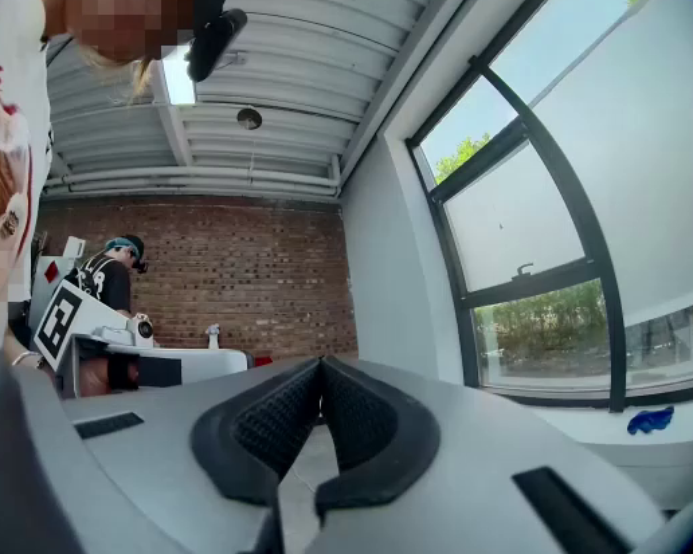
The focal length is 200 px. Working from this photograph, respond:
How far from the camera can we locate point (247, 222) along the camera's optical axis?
6.799 ft

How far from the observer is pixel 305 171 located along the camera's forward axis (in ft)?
7.746

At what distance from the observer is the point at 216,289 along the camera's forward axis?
1.789m

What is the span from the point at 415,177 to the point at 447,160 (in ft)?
1.022

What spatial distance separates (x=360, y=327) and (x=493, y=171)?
1.862 m

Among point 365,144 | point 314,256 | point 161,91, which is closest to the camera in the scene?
point 161,91

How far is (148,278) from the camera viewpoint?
4.888ft

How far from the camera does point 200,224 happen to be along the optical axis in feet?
6.008

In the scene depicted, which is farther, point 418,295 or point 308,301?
point 308,301

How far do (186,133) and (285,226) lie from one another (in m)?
1.520

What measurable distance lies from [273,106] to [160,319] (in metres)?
2.348

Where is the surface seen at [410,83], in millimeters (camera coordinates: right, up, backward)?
(576, 1549, -1220)

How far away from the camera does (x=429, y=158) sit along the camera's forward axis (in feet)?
5.411

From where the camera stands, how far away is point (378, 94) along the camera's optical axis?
1444 millimetres

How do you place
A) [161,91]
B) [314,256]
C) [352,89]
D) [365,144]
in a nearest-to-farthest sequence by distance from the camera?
1. [161,91]
2. [352,89]
3. [365,144]
4. [314,256]

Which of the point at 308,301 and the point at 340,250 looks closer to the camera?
the point at 308,301

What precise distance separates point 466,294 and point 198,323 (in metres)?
2.301

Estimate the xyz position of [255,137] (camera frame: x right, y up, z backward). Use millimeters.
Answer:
(-939, 1478, -1721)

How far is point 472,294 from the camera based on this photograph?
1.331 m

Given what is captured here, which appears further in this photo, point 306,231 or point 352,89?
point 306,231

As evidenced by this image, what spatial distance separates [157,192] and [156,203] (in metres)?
0.128

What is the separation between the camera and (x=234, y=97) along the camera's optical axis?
4.052 ft

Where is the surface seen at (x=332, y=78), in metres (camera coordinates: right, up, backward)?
(-0.073, 1.721, -1.292)
